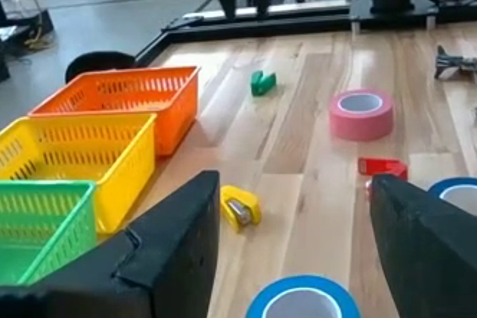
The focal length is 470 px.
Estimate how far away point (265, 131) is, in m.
0.483
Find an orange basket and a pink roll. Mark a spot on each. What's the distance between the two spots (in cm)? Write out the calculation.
Orange basket: at (151, 89), depth ≈ 53.8 cm
Pink roll: at (361, 114), depth ≈ 43.2 cm
Gap in the image plane ≈ 22.0 cm
Depth gap = 53.8 − 43.2 = 10.6 cm
Total distance = √(gap in the image plane² + depth gap²) = √(22.0² + 10.6²) = 24.4 cm
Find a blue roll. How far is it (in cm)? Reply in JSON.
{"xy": [303, 297], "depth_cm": 26.2}
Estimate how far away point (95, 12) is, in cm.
504.1
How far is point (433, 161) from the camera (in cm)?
39.3
